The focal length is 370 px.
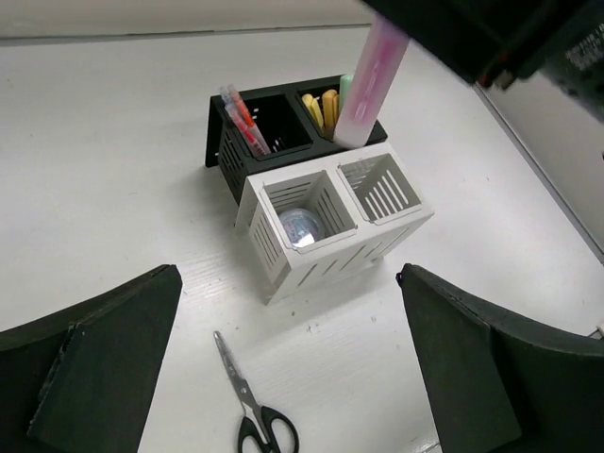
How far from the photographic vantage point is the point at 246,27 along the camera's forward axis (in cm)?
66.9

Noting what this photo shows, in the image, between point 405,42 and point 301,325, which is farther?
point 301,325

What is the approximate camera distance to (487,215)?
62.3 cm

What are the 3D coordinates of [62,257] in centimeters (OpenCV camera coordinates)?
(-27.0, 2.8, 40.9)

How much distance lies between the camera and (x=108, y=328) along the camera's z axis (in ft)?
0.315

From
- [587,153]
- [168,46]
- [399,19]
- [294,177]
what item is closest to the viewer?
[399,19]

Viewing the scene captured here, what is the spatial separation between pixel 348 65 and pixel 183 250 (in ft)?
1.562

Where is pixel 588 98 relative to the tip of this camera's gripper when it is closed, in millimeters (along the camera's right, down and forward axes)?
(182, -99, 78)

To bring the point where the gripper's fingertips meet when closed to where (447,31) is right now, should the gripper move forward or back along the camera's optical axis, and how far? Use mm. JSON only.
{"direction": "forward", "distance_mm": 40}

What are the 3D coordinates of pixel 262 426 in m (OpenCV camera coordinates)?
(-0.044, 0.205, 0.387)

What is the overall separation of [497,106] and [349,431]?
74.7cm

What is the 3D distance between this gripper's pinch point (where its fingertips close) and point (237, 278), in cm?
31.7

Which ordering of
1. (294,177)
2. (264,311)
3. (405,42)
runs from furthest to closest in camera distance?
(264,311) > (294,177) > (405,42)

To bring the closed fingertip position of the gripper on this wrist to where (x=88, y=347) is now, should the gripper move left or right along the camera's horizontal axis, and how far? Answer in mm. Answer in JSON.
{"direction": "left", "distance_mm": 46}

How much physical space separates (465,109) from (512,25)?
2.016 ft

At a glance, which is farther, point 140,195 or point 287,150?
point 140,195

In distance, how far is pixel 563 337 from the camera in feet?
0.249

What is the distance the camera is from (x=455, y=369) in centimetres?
9.9

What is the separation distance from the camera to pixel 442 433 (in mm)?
109

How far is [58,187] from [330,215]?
1.078 feet

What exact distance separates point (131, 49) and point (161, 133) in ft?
0.549

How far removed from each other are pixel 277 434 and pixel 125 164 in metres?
0.377

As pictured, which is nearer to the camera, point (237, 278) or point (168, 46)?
point (237, 278)

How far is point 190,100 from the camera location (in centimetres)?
55.4

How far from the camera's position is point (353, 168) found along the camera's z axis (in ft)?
1.421

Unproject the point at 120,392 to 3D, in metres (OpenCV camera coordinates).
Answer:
(-0.052, 0.045, 0.102)

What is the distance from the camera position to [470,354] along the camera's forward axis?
91mm
